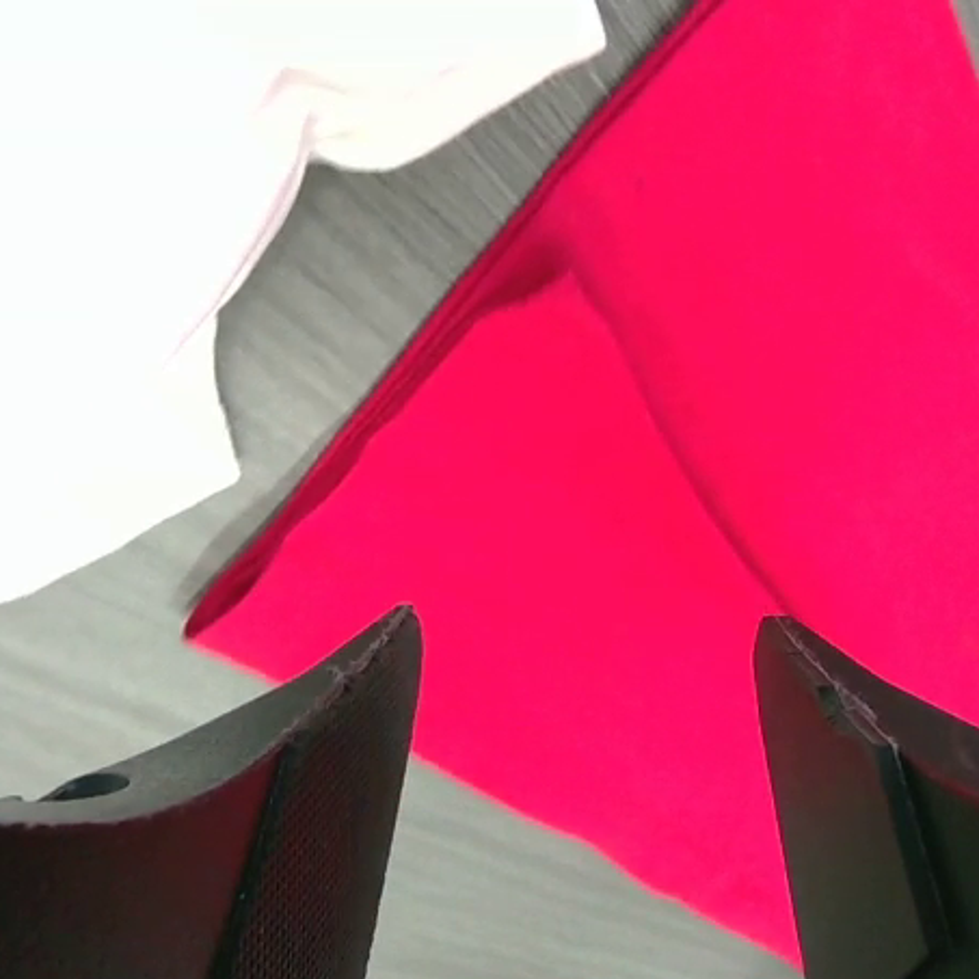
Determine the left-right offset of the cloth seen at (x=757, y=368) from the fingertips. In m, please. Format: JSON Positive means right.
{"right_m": 0.054}

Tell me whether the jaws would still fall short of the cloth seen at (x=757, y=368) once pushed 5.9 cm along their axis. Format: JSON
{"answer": true}

